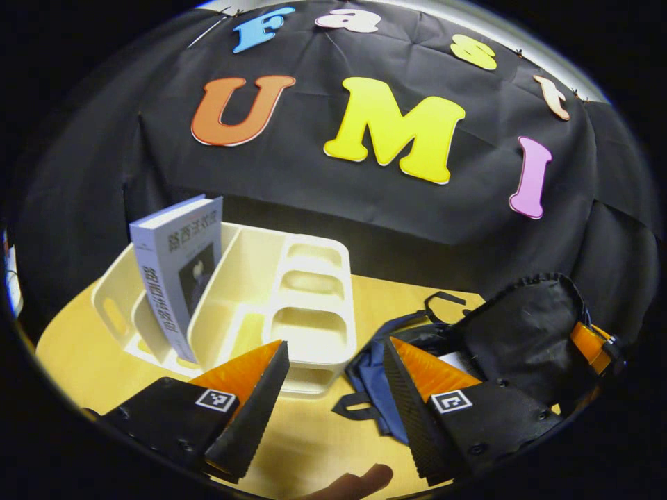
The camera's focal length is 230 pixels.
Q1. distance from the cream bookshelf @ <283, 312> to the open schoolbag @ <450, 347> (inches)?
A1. roughly 12.6 inches

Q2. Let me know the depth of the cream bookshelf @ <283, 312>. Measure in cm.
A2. roughly 24.4 centimetres

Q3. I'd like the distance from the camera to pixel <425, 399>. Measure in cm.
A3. roughly 6.7 centimetres

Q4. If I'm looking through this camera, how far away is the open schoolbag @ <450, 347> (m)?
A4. roughly 0.336 metres

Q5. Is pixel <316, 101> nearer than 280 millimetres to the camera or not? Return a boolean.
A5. false

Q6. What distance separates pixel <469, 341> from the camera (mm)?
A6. roughly 296 millimetres

